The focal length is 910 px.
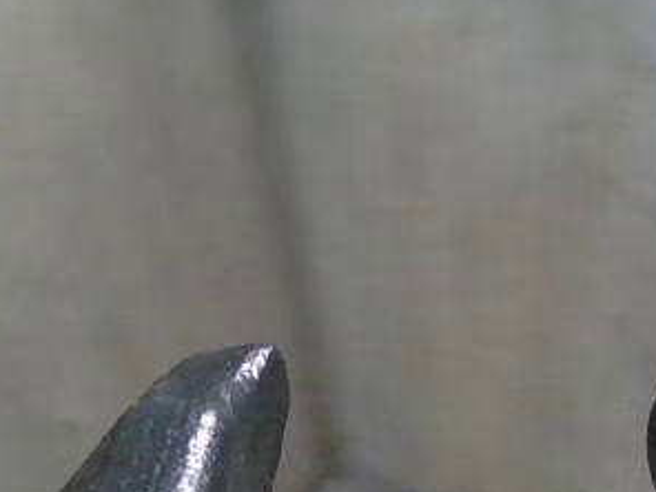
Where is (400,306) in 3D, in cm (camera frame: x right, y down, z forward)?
(7.5, 6.3, 92.1)

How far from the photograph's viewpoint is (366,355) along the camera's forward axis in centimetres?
101.2

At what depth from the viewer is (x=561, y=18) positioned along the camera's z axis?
61.4 cm

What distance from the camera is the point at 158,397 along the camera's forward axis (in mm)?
83

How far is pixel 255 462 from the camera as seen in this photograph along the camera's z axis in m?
0.087

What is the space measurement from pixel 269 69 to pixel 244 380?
717mm

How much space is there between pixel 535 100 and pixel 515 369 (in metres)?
0.298

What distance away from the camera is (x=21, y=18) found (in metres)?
0.588

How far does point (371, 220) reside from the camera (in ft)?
2.880

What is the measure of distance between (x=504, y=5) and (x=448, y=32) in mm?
60

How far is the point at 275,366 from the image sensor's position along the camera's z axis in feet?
0.329

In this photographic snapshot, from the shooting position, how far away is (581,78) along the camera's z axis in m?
0.629

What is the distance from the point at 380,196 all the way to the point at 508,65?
220mm

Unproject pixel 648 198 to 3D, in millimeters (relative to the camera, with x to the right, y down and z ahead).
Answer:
(236, -35, 648)

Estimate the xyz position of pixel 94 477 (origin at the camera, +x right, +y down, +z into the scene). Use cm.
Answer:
(-1.8, 1.8, 7.2)

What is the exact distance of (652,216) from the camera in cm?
65.4
